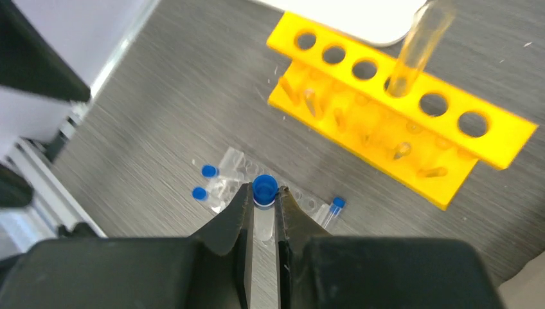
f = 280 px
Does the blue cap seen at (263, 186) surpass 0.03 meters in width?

nope

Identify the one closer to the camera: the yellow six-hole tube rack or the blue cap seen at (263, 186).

the blue cap

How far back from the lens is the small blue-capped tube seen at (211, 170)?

0.280 meters

